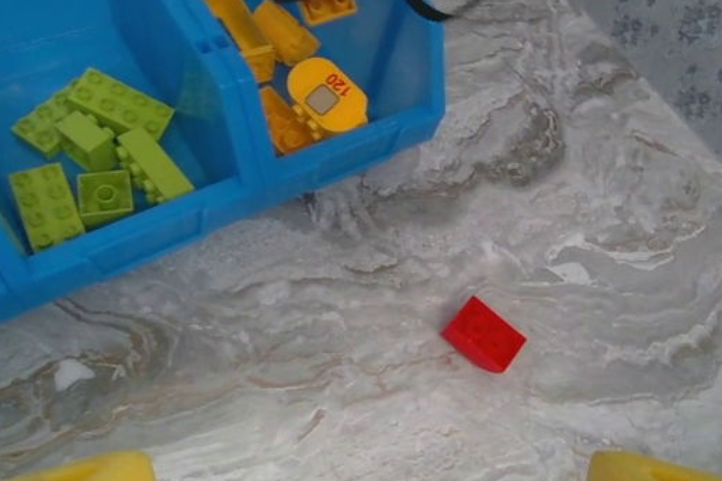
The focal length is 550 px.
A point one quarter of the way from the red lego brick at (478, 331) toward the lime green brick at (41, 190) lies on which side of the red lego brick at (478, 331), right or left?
left
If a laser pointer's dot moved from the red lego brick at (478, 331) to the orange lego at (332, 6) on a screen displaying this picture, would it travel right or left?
left
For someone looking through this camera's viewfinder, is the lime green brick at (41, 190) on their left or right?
left
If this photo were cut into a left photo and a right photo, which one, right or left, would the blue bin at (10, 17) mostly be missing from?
right
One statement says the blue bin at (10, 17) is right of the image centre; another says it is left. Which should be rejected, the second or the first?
the first
